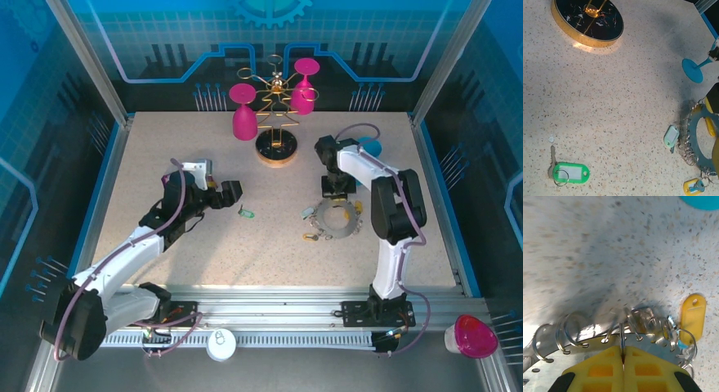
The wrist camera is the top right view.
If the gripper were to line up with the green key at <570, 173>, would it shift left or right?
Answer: Hmm, left.
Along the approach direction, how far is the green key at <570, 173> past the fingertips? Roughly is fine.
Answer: Still 0.09 meters.
